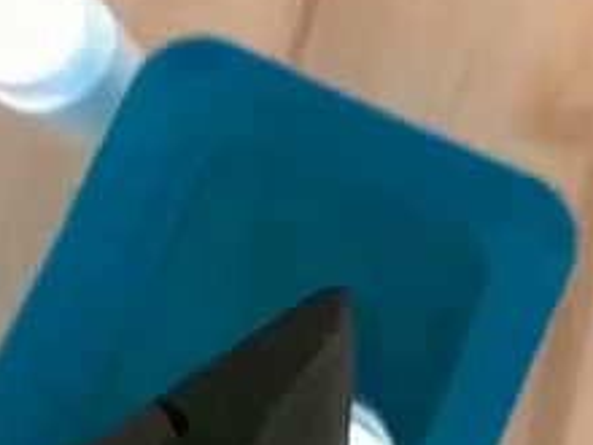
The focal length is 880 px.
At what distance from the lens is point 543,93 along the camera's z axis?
0.985ft

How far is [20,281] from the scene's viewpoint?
1.008 ft

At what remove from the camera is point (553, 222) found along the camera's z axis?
23.0 centimetres

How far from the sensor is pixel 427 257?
0.972 ft

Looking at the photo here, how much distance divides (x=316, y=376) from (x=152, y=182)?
19.6 centimetres

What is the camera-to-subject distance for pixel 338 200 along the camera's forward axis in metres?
0.30

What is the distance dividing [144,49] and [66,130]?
4.2cm

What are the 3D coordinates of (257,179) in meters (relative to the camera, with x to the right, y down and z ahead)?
(-0.012, -0.015, 0.304)

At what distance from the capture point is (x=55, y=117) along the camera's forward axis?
263 millimetres

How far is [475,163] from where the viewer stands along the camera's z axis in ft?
0.76

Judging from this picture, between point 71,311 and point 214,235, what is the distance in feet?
0.17

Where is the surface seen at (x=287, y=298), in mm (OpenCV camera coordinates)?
(-2, 25, 299)

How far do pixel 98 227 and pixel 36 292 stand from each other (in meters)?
0.03

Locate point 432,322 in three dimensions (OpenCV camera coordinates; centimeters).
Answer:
(4.6, 3.3, 29.3)

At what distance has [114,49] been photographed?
266 mm

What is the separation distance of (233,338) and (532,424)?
10.4cm

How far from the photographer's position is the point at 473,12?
1.002ft

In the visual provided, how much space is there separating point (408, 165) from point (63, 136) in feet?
0.40
